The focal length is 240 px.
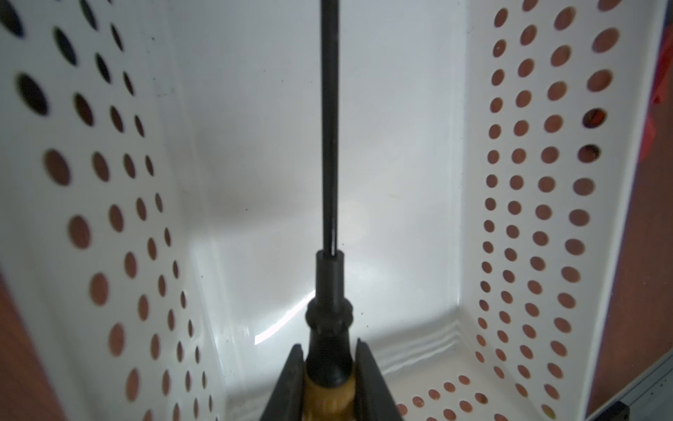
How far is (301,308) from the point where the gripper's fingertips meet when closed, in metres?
0.072

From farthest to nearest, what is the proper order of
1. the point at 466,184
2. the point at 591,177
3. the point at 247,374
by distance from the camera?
1. the point at 466,184
2. the point at 247,374
3. the point at 591,177

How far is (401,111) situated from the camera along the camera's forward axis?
6.18 inches

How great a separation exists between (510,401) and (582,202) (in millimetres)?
141

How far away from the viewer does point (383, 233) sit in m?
0.170

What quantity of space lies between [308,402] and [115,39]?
14.1cm

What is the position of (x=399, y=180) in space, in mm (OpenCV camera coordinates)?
(48, -23, 166)

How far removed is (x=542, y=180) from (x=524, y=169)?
0.012 m

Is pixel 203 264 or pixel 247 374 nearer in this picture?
pixel 203 264

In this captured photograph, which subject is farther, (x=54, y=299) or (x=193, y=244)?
(x=193, y=244)

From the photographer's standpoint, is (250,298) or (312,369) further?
(250,298)

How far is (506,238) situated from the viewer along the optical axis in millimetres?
165

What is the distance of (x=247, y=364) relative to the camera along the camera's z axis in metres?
0.157

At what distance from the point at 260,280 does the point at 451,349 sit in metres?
0.183

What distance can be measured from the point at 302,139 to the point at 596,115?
15.0 centimetres

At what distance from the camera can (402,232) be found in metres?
0.175

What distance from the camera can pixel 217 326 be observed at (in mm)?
146

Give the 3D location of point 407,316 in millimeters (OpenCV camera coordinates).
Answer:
(62, 77, 193)

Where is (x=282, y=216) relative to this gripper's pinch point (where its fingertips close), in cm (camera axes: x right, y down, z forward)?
(-3.0, -5.0, 5.2)

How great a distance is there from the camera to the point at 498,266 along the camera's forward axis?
0.174 metres

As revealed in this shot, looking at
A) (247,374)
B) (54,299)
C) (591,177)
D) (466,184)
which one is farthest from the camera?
(466,184)

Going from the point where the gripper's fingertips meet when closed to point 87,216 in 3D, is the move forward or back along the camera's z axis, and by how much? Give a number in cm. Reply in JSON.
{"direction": "back", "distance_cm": 2.5}

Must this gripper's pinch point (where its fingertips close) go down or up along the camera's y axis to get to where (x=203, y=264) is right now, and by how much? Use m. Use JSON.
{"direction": "up", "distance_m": 0.025}

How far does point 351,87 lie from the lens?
144mm

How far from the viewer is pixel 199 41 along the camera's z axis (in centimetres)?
11.7

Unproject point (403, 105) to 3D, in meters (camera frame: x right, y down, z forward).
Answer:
(0.048, -0.068, 0.157)

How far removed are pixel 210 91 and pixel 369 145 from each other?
95 mm
